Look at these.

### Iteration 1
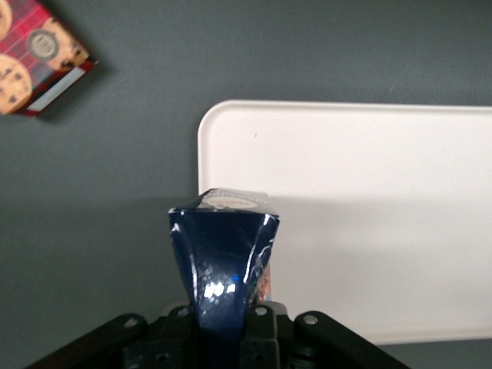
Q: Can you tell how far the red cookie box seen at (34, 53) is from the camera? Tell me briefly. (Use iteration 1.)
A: Approximately 22.9 cm.

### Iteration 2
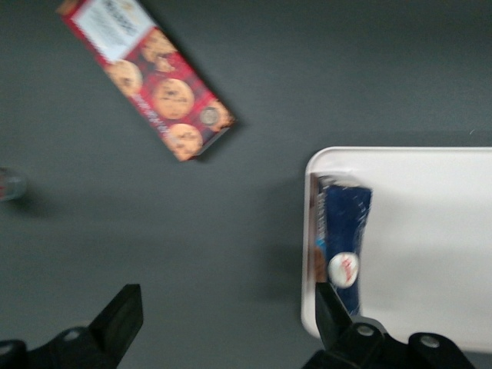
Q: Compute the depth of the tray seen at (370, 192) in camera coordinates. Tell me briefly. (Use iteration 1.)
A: Estimated at 29.0 cm.
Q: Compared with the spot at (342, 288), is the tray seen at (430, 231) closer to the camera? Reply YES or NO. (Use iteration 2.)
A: NO
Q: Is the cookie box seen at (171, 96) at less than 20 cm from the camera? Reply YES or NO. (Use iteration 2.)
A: NO
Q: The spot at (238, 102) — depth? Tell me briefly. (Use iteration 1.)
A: Depth: 26.6 cm.
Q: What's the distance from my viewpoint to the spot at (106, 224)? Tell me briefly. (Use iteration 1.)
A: Maybe 27.2 cm.
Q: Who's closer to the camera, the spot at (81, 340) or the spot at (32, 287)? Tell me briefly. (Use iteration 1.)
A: The spot at (81, 340) is nearer the lens.
